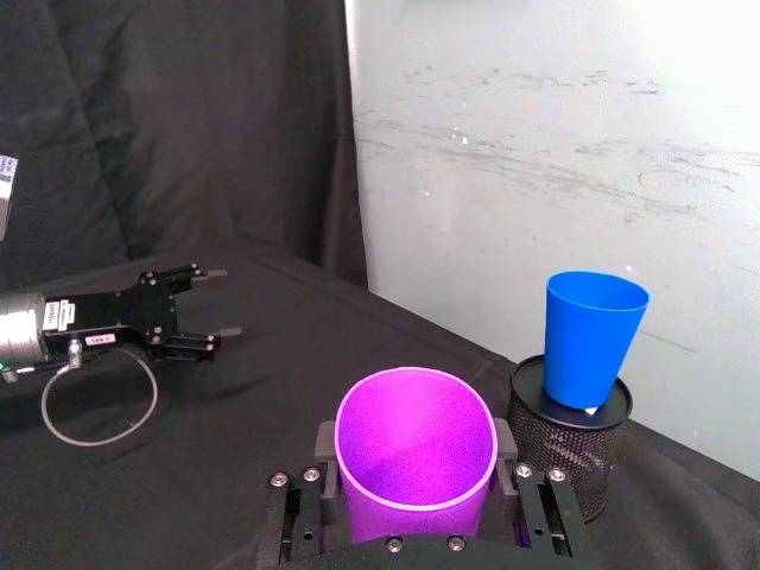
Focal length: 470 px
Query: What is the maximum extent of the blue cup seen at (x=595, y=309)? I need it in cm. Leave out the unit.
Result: 9.6
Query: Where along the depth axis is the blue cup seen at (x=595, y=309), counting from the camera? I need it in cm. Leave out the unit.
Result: 28.1
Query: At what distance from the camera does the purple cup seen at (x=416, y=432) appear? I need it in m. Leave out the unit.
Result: 0.173
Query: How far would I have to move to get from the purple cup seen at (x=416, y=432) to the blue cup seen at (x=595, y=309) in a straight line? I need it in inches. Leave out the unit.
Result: 6.4
